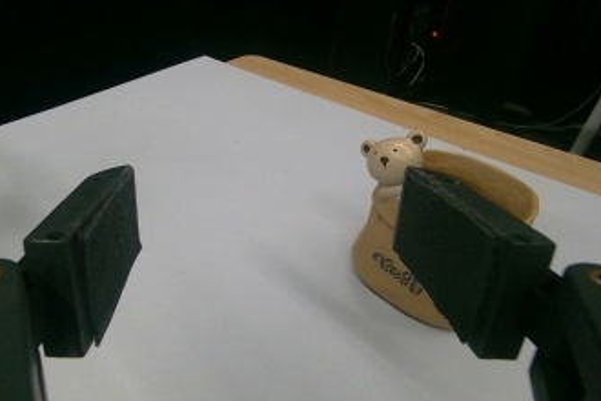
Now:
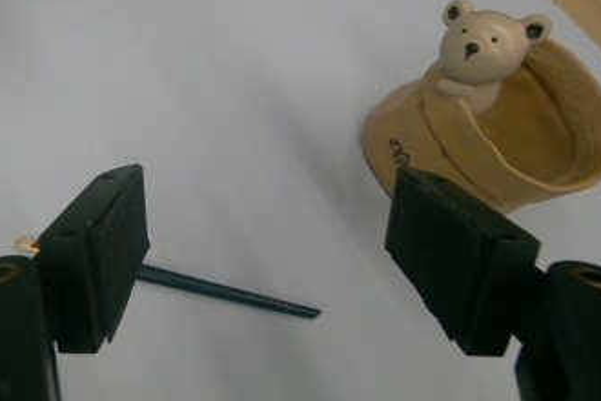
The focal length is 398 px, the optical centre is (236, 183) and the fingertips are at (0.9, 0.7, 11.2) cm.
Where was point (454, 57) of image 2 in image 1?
[377, 170]
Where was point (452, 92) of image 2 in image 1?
[390, 194]
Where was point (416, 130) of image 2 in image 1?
[385, 235]
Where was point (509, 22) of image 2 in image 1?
[400, 140]
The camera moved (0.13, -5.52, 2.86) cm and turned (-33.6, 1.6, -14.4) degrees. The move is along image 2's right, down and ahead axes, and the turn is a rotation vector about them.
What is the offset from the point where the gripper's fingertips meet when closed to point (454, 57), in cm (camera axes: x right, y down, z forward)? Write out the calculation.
In image 1: (377, 170)
Lens distortion: small
Corrected for the turn = (377, 170) rotated by (33.6, -1.6, 14.4) degrees = (422, -50)
Shift in y = -50 - 57 = -107 px
Pixels from centre = -50 - 183 = -233 px
Depth = (focal length * move down - pixels from centre * move ahead) / shift = (398 * (-5.52) - (-233) * 2.86) / (-107) = (-2196.96 - (-666.38)) / (-107) = -1530.58 / (-107) = 14.3 cm
Right of the camera = (x - centre x) * depth / focal length = (454 - 236) * 14.3 / 398 = 7.8 cm
Down from the camera = (y - centre y) * depth / focal length = (57 - 183) * 14.3 / 398 = -4.5 cm
Offset = (right, down, depth) - fingertips = (7.8, -4.5, 14.3) - (0.9, 0.7, 11.2) = (6.9, -5.2, 3.1) cm
Between the fingers? no
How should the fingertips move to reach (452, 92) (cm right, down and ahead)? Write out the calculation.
In image 1: (390, 194)
Lens distortion: small
Corrected for the turn = (390, 194) rotated by (33.6, -1.6, 14.4) degrees = (422, -15)
Shift in y = -15 - 92 = -107 px
Pixels from centre = -15 - 183 = -198 px
Depth = (focal length * move down - pixels from centre * move ahead) / shift = (398 * (-5.52) - (-198) * 2.86) / (-107) = (-2196.96 - (-566.28)) / (-107) = -1630.68 / (-107) = 15.2 cm
Right of the camera ≈ 8.4 cm
Down from the camera ≈ -3.5 cm
Offset = (right, down, depth) - fingertips = (8.4, -3.5, 15.2) - (0.9, 0.7, 11.2) = (7.5, -4.2, 4.0) cm
Between the fingers? no
